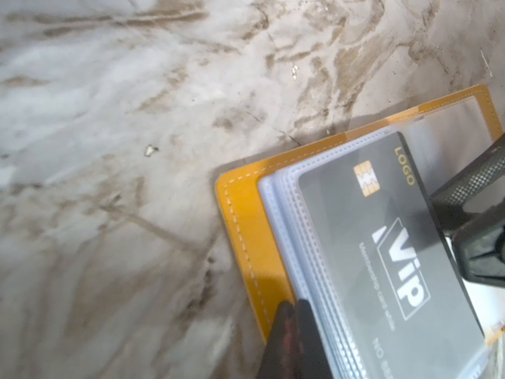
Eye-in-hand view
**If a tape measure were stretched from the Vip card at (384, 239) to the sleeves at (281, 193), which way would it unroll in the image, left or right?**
left

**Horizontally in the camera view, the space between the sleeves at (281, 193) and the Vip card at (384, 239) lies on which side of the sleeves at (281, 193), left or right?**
right

